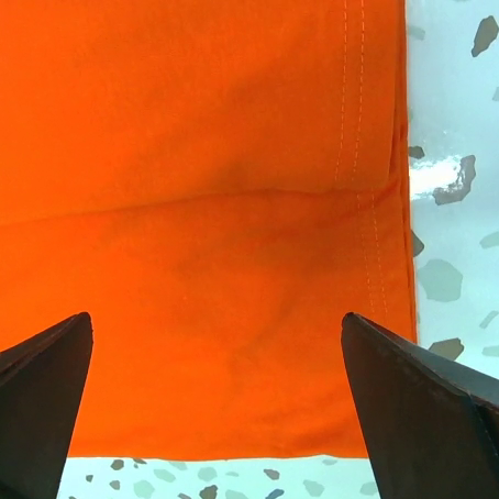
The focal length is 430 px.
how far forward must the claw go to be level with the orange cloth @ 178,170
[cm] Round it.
8 cm from the fingertips.
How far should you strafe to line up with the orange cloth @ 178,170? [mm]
I'd say 18 mm left.
